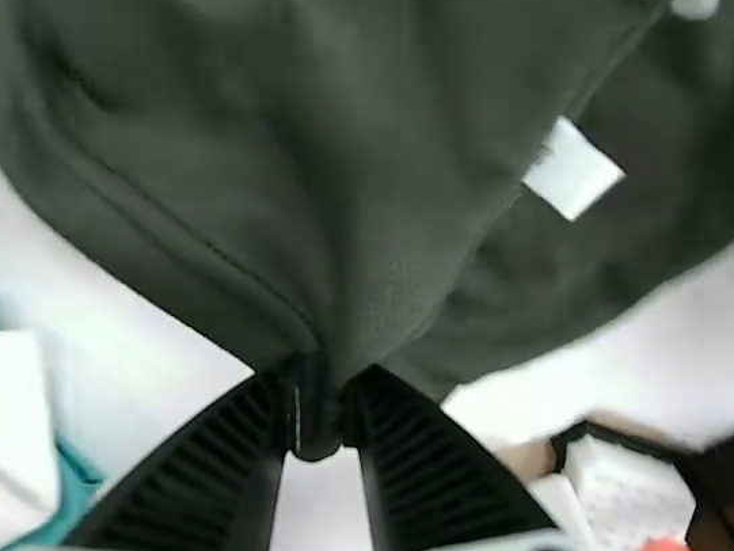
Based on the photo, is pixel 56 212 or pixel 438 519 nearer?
pixel 438 519

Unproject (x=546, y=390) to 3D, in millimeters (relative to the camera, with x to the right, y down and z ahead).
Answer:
(67, 43, 232)

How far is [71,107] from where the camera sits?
0.151m

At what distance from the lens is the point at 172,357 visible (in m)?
0.210

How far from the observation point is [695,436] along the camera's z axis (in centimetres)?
25.2

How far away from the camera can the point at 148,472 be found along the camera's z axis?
91 mm

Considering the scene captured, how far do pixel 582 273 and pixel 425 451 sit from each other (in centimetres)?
11.6

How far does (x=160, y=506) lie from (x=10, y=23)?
0.399ft

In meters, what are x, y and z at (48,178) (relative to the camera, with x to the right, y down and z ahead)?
(-0.079, -0.024, 0.152)

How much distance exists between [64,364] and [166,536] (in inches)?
5.81

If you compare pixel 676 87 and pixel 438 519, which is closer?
pixel 438 519

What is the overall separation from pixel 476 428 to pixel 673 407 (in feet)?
0.254

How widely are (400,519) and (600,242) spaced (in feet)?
0.438

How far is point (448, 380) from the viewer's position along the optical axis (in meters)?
0.204

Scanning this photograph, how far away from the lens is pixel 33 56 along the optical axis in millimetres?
146

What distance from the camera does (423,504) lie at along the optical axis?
0.293 ft

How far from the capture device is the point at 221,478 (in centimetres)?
9.4

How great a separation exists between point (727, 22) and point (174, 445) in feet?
0.560

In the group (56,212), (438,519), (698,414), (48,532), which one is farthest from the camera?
(698,414)

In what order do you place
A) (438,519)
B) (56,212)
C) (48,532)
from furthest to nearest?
(48,532)
(56,212)
(438,519)

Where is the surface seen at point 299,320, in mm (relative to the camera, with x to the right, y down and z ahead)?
(-16, 11, 145)

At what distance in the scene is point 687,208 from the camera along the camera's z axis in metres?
0.191

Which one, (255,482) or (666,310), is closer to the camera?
(255,482)
